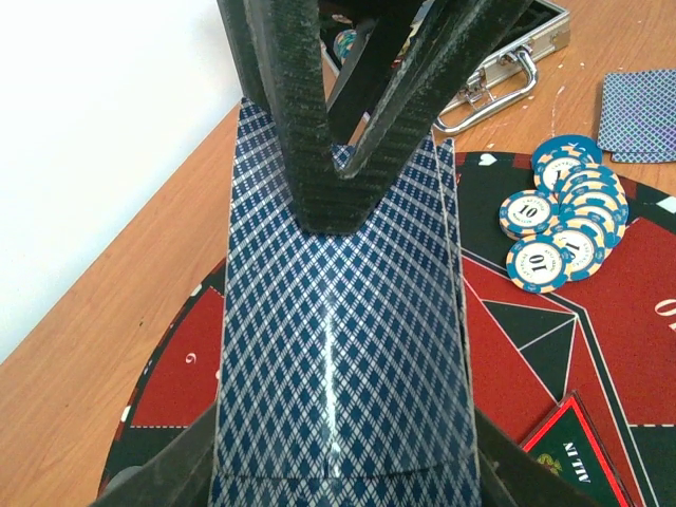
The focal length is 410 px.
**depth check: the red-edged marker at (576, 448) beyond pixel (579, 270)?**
No.

